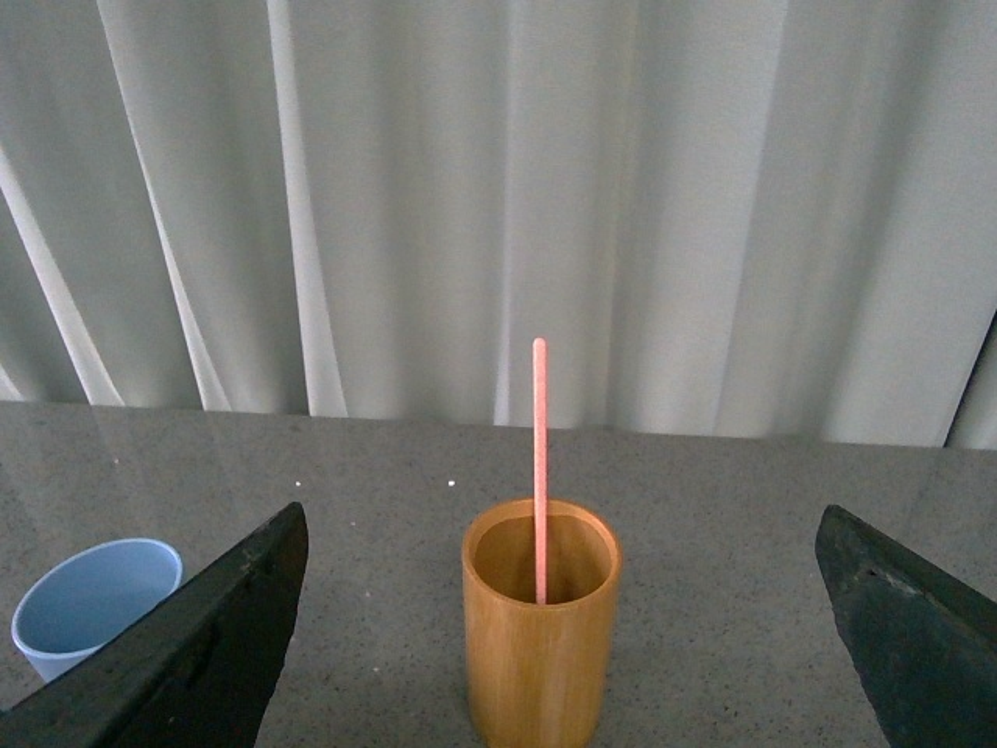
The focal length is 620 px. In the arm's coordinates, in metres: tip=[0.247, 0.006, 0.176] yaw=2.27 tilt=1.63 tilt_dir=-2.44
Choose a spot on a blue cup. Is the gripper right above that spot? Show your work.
Blue cup: pixel (112, 583)
Where the gripper would land: below the picture
Offset right in the picture ≈ -0.238 m
Offset up in the picture ≈ 0.186 m
Picture right, in the arm's axes = (cos(yaw), sin(yaw)) = (cos(2.27), sin(2.27)) = (-0.644, 0.765)
Picture up, in the arm's axes = (-sin(yaw), cos(yaw)) = (-0.765, -0.644)
Move = offset right × picture right + offset up × picture up = -0.238 × (-0.644, 0.765) + 0.186 × (-0.765, -0.644) = (0.011, -0.302) m
Goal = tip + move = (0.247, 0.006) + (0.011, -0.302) = (0.258, -0.296) m
Distance to move = √(0.011² + (-0.302)²) = 0.302 m
Lined up (within 0.02 m)? 0.302 ≥ 0.02, so no
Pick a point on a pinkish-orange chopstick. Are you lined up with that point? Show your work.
Pinkish-orange chopstick: pixel (538, 343)
Where the gripper would land: below the picture
Offset right in the picture ≈ 0.010 m
Offset up in the picture ≈ 0.233 m
Picture right, in the arm's axes = (cos(yaw), sin(yaw)) = (cos(2.27), sin(2.27)) = (-0.644, 0.765)
Picture up, in the arm's axes = (-sin(yaw), cos(yaw)) = (-0.765, -0.644)
Move = offset right × picture right + offset up × picture up = 0.010 × (-0.644, 0.765) + 0.233 × (-0.765, -0.644) = (-0.185, -0.142) m
Goal = tip + move = (0.247, 0.006) + (-0.185, -0.142) = (0.062, -0.136) m
Distance to move = √((-0.185)² + (-0.142)²) = 0.233 m
Lined up (within 0.02 m)? 0.233 ≥ 0.02, so no
